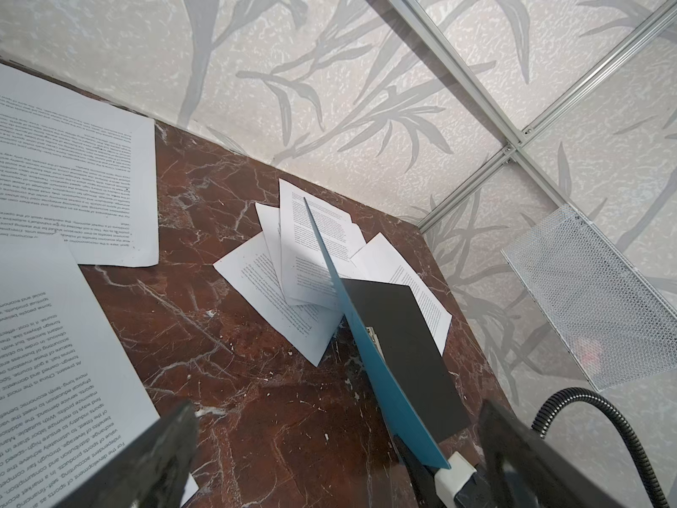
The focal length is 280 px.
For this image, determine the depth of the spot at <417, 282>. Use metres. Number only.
0.786
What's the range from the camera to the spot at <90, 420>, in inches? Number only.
9.9
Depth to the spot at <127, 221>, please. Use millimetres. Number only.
373
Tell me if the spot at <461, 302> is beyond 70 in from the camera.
No
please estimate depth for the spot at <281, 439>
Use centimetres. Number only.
34.2
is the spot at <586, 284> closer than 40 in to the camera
Yes
